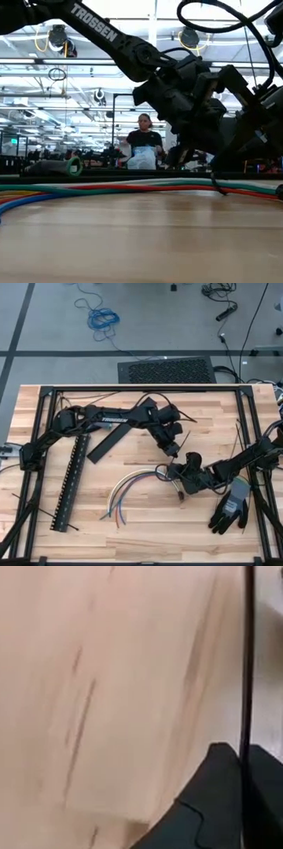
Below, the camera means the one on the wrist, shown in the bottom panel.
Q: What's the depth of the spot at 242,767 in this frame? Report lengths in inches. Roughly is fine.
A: 3 inches
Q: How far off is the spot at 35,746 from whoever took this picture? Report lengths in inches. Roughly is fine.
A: 5 inches
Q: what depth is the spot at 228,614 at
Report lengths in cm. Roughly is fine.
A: 18 centimetres
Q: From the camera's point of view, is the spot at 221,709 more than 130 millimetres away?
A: yes
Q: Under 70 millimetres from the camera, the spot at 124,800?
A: no
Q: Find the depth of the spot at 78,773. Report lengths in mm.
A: 139 millimetres
